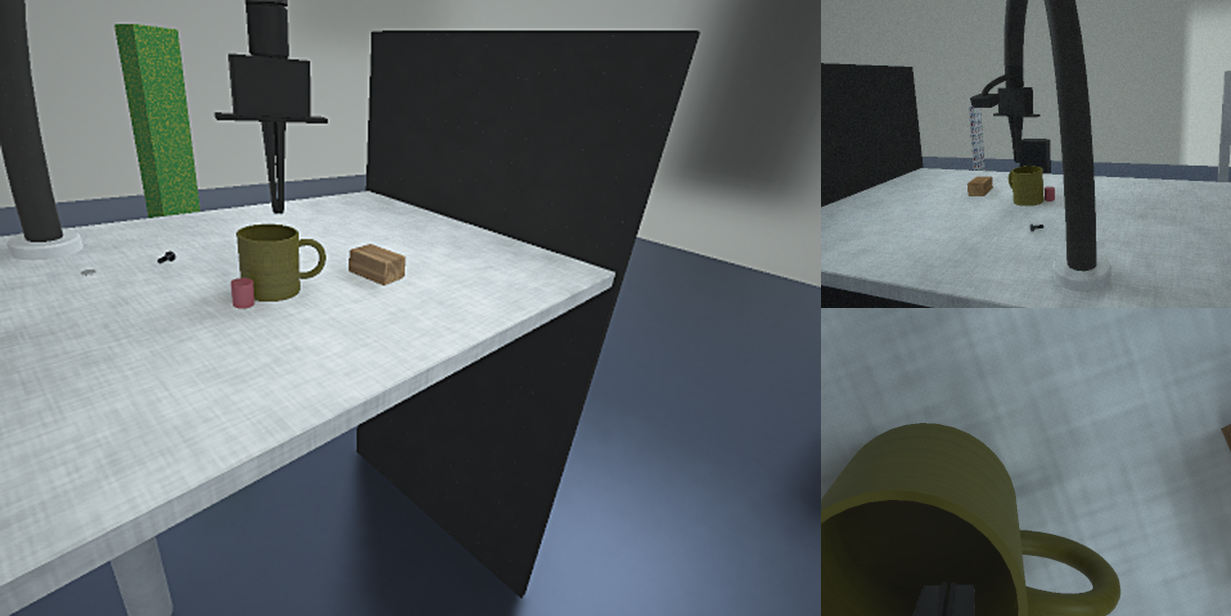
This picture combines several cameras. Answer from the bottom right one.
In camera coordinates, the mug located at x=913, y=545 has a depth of 0.27 m.
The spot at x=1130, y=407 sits 0.26 m from the camera.
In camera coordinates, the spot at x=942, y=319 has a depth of 0.24 m.
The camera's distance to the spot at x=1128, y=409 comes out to 0.26 m.
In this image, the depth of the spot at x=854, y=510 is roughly 0.26 m.
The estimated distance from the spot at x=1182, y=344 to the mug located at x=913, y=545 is 0.14 m.
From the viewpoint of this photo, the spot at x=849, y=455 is 0.26 m away.
